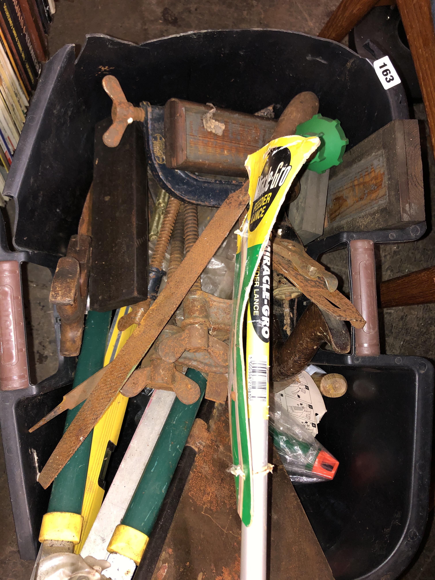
Prompt: What's the physical length of the yellow and green label at x=249, y=271?
Response: ~32.8 cm.

Prompt: Need the yellow plastic grip at x=61, y=526's length.
Response: ~4.3 cm.

Prompt: What's the 3D distance the plastic bag at x=299, y=449 to the yellow and green label at x=249, y=271?
Response: ~31.0 cm.

